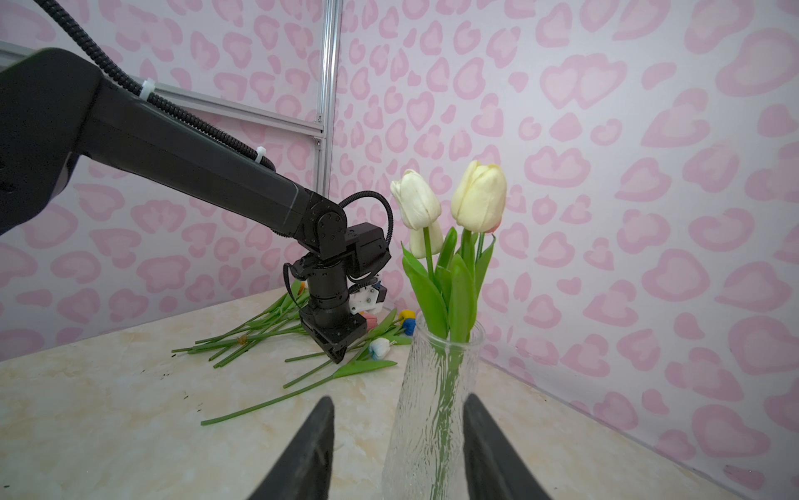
> Suppose the white tulip at pixel [481, 193] and the stem at pixel [220, 419] were shifted, keeping their distances from the camera, so it looked straight through both. Which would be at the back, the stem at pixel [220, 419] or the white tulip at pixel [481, 193]?
the stem
> Would sliding the stem at pixel [220, 419] rightward in the image start closing the horizontal gap to the short cream tulip at pixel [417, 233]?
yes
> Suppose the vase at pixel [423, 467] leans over sideways onto the stem at pixel [220, 419]. Which side of the vase at pixel [423, 467] should be propped, left or right, camera's view?
left
> Would the stem at pixel [220, 419] need a longer hook than the white tulip at pixel [481, 193] to pull it in to the camera?
yes
> Turning the photo 90 degrees so its right edge becomes the bottom, would the white tulip at pixel [481, 193] be above or below the gripper?
below
